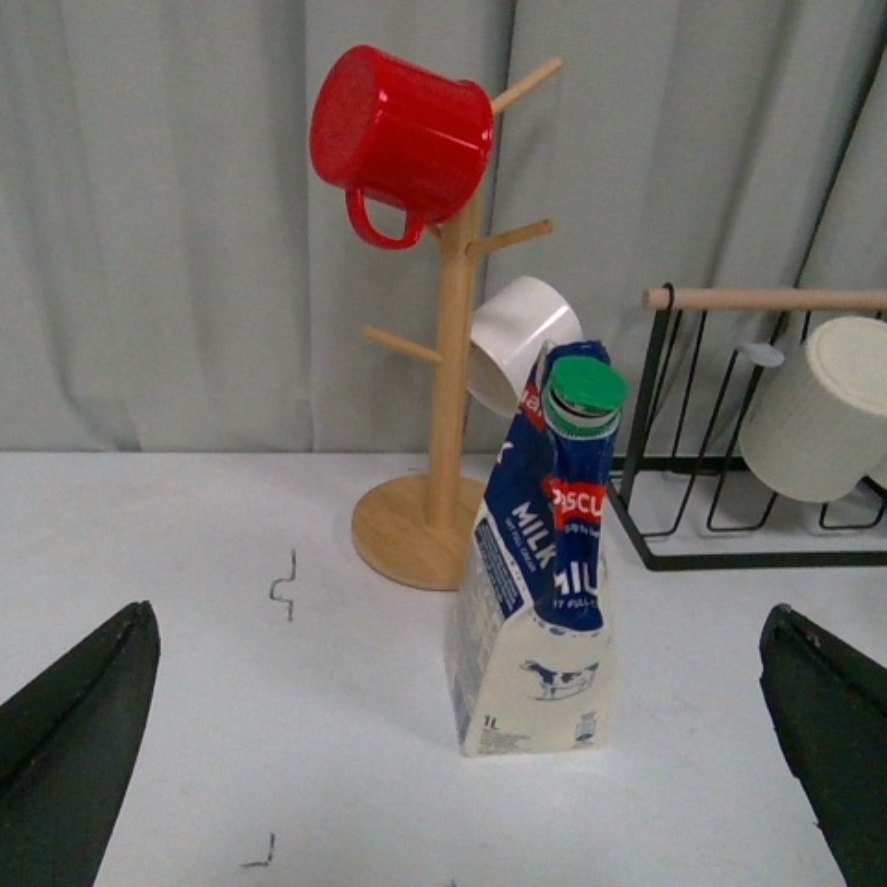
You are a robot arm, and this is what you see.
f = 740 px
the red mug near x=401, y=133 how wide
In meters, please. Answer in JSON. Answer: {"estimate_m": 0.091}
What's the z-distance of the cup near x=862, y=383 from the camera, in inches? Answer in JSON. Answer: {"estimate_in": 16.3}
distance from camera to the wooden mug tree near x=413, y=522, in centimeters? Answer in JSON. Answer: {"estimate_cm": 52.7}
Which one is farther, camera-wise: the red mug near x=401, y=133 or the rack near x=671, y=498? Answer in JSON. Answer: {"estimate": "rack"}
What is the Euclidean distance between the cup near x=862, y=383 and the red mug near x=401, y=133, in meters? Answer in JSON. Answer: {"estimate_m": 0.292}
